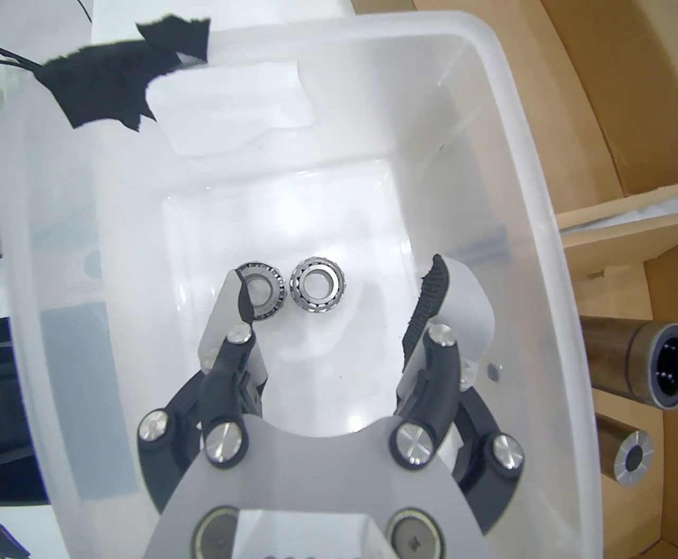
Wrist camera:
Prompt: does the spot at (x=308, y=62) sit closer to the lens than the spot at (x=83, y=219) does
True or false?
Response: true

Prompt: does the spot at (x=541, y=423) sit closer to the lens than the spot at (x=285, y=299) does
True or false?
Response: true

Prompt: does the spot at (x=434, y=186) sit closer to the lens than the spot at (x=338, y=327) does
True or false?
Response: true

